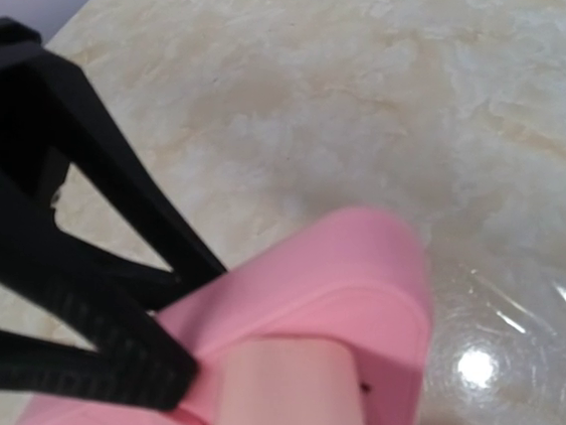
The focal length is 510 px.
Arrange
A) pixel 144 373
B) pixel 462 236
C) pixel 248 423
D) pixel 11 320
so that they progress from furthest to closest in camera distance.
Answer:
pixel 11 320, pixel 462 236, pixel 144 373, pixel 248 423

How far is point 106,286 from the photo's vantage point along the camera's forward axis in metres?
0.096

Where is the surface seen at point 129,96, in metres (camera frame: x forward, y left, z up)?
(0.413, 0.128, 0.097)

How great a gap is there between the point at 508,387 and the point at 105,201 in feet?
0.940

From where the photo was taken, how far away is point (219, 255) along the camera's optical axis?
301mm

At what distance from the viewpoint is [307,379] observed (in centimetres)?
8.7

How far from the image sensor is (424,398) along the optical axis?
22.0cm

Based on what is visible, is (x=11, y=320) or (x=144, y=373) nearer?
(x=144, y=373)

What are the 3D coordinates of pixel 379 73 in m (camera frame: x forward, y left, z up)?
(0.323, -0.062, 0.090)

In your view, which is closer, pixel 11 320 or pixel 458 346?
pixel 458 346

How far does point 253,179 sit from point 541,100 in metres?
0.177

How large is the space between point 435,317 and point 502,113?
4.88 inches

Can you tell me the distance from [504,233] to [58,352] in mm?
211

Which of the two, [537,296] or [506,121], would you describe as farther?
[506,121]

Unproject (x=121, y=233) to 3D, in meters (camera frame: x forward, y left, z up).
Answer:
(0.340, 0.110, -0.014)

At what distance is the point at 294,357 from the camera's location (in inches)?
3.62

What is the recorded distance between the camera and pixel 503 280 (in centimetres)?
23.2

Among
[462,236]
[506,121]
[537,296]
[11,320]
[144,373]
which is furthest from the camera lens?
[11,320]

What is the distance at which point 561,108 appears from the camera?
0.859ft

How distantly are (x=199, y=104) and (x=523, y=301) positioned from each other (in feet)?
0.849

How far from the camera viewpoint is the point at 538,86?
274 millimetres

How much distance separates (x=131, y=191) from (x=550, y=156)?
22.0 centimetres

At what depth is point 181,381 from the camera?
0.102 metres
